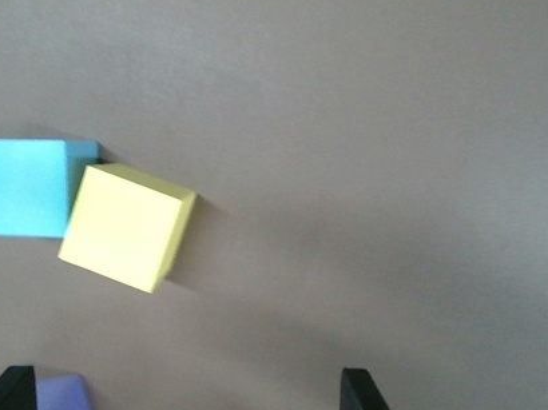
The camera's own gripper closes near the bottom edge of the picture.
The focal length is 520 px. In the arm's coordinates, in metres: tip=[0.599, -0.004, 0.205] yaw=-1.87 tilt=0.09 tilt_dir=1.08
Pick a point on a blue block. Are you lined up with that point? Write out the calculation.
Blue block: at (24, 179)
Going straight down, the gripper lands at: (233, 271)
Error right in the picture ≈ -0.121 m
Error up in the picture ≈ 0.069 m
Picture right, in the arm's axes = (cos(yaw), sin(yaw)) = (cos(-1.87), sin(-1.87)) = (-0.295, -0.956)
Picture up, in the arm's axes = (-sin(yaw), cos(yaw)) = (0.956, -0.295)
Move = error right · picture right + error up · picture up = -0.121 · (-0.295, -0.956) + 0.069 · (0.956, -0.295) = (0.102, 0.095) m
Target = tip + move = (0.599, -0.004) + (0.102, 0.095) = (0.701, 0.091) m
Distance to move = √(0.102² + 0.095²) = 0.139 m
Lined up (within 0.02 m)? 0.139 ≥ 0.02, so no
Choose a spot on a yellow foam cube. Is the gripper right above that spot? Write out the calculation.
Yellow foam cube: at (131, 214)
Going straight down, the gripper lands at: (233, 271)
Error right in the picture ≈ -0.056 m
Error up in the picture ≈ 0.048 m
Picture right, in the arm's axes = (cos(yaw), sin(yaw)) = (cos(-1.87), sin(-1.87)) = (-0.295, -0.956)
Picture up, in the arm's axes = (-sin(yaw), cos(yaw)) = (0.956, -0.295)
Move = error right · picture right + error up · picture up = -0.056 · (-0.295, -0.956) + 0.048 · (0.956, -0.295) = (0.062, 0.039) m
Target = tip + move = (0.599, -0.004) + (0.062, 0.039) = (0.661, 0.035) m
Distance to move = √(0.062² + 0.039²) = 0.073 m
Lined up (within 0.02 m)? 0.073 ≥ 0.02, so no
